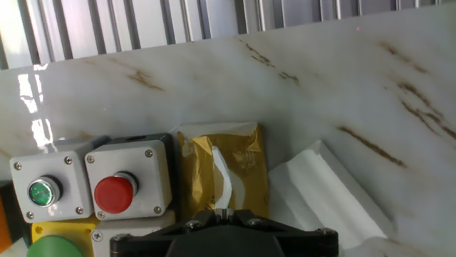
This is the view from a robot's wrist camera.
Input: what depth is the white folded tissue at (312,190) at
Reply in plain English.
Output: From the lens, the white folded tissue at (312,190) is about 13.2 in away.
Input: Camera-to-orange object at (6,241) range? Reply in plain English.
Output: The picture puts the orange object at (6,241) at a depth of 13.9 in.
